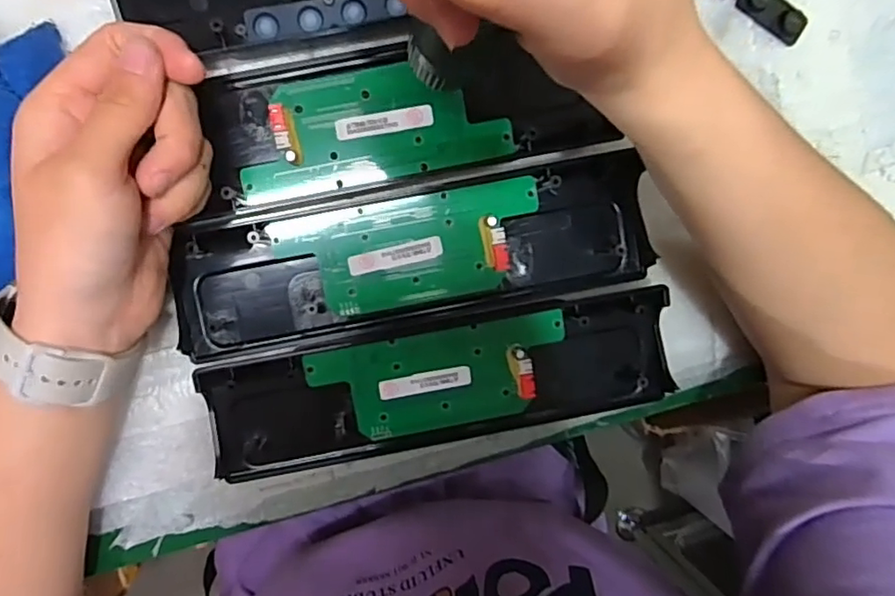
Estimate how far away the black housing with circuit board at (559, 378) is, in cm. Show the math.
Opposite edges: (212, 427), (660, 339)
True size ≈ 24.3 cm
Apparent size = √((660 - 212)² + (427 - 339)²) = 457 px
Focal length ≈ 580 px
Depth = focal length × true size / apparent size = 580 × 24.3 / 457 = 30.8 cm
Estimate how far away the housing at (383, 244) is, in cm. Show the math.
Opposite edges: (175, 303), (641, 213)
True size ≈ 24.7 cm
Apparent size = √((641 - 175)² + (303 - 213)²) = 475 px
Depth = focal length × true size / apparent size = 580 × 24.7 / 475 = 30.2 cm
